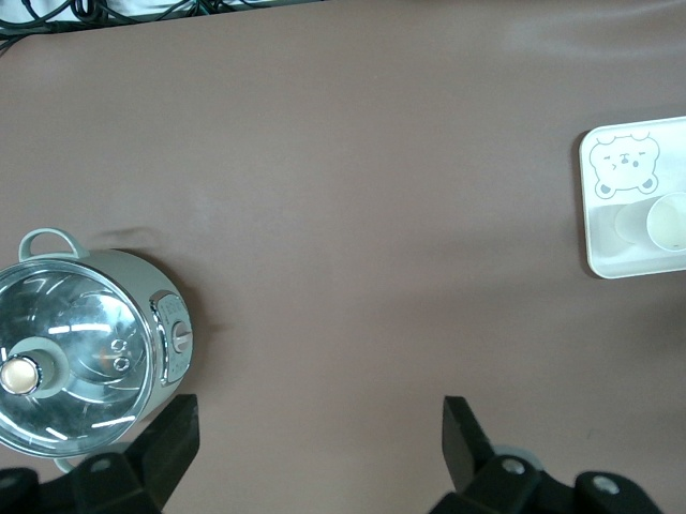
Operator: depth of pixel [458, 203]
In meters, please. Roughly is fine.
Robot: Pixel [458, 203] appears at a camera distance of 0.61 m.
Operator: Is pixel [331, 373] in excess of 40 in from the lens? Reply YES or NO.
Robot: NO.
